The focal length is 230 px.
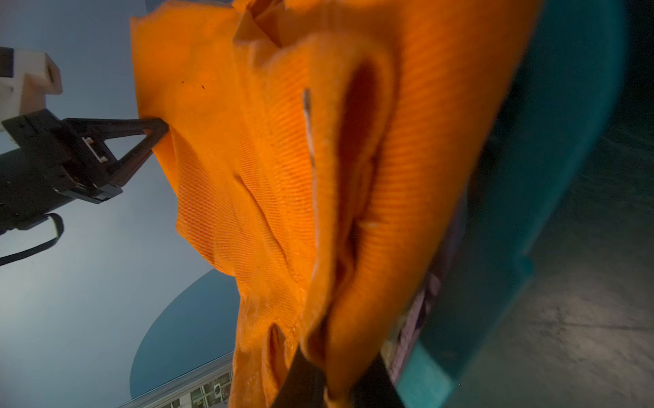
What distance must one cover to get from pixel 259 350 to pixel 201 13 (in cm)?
26.0

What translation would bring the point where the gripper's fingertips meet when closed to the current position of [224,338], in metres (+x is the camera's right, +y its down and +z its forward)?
(-0.291, 0.320, 0.556)

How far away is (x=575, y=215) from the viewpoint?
12.1 centimetres

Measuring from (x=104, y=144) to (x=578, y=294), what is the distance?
1.199 ft

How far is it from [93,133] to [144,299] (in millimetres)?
450

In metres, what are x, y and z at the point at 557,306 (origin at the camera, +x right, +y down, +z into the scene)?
(0.134, 0.058, 0.131)

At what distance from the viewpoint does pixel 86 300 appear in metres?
0.460

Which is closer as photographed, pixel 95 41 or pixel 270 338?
pixel 270 338

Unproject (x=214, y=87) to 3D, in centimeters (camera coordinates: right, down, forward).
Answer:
(-9.6, -9.0, 19.7)

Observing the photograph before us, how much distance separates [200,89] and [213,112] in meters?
0.028

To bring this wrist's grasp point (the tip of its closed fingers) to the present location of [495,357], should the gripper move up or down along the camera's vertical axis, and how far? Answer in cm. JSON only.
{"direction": "down", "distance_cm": 5.6}

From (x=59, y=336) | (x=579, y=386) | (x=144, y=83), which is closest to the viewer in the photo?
(x=579, y=386)

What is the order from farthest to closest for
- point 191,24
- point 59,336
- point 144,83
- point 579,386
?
point 59,336 > point 144,83 > point 191,24 > point 579,386

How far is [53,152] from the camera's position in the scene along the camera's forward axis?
18.2 centimetres

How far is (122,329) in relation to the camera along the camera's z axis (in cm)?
51.4

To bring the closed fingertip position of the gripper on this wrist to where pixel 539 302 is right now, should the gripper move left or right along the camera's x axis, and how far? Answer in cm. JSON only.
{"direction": "right", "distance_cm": 12.5}

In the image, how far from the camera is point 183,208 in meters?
0.245

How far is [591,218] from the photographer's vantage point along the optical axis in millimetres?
116

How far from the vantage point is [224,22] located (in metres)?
0.177

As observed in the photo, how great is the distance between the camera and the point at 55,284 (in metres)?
0.426

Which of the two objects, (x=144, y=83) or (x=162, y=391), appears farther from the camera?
(x=162, y=391)

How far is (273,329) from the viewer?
0.175 meters

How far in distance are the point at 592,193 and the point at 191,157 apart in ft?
0.986

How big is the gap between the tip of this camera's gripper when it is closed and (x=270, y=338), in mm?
104

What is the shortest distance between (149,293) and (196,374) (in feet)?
0.906

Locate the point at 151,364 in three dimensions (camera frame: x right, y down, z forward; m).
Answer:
(-0.436, 0.387, 0.574)

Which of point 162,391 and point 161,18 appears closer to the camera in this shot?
point 161,18
